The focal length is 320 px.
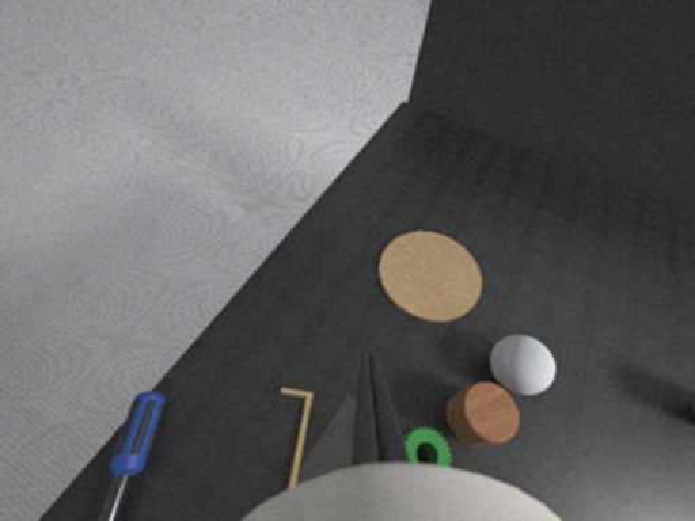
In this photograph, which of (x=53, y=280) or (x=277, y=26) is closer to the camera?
(x=53, y=280)

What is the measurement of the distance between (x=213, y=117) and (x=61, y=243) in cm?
82.5

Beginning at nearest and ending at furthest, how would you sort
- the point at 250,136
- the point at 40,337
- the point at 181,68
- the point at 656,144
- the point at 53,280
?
the point at 656,144
the point at 40,337
the point at 53,280
the point at 250,136
the point at 181,68

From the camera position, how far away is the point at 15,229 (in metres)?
1.118

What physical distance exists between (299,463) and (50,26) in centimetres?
282.1

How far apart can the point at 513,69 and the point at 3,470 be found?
1302 millimetres

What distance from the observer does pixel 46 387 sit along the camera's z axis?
86.0 centimetres

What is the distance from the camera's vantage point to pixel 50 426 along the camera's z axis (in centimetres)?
81.3

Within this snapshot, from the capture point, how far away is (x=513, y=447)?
0.707 ft

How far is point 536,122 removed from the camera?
42.0 cm

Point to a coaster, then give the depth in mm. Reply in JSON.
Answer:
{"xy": [429, 276], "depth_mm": 279}

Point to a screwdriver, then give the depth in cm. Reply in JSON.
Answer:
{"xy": [132, 449], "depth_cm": 18.7}

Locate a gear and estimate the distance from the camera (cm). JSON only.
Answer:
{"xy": [432, 447], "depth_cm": 19.7}

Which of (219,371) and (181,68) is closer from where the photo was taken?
(219,371)

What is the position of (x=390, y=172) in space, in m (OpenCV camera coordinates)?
(0.047, -0.096, 0.351)

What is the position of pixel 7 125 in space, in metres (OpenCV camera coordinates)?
(-1.481, -0.588, 1.401)

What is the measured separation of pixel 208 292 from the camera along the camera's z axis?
1.038 metres

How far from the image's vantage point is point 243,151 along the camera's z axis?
1409 mm

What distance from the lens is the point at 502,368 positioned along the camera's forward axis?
0.216m

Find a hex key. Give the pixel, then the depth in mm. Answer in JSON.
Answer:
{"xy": [300, 432], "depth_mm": 208}

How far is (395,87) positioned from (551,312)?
1.794 meters

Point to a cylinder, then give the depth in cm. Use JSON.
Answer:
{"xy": [482, 414], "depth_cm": 19.4}

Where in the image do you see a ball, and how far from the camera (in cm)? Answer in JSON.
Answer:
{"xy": [523, 365], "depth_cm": 20.8}
